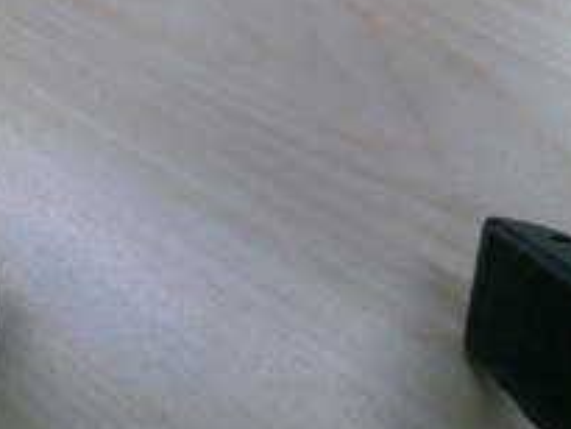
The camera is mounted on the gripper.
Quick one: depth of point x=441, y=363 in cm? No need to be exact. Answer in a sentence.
Point x=441, y=363 is at a depth of 11 cm.
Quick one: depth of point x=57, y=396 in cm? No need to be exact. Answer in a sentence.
Point x=57, y=396 is at a depth of 9 cm.
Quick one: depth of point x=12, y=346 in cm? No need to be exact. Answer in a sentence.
Point x=12, y=346 is at a depth of 10 cm.
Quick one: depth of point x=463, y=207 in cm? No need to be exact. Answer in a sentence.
Point x=463, y=207 is at a depth of 12 cm.
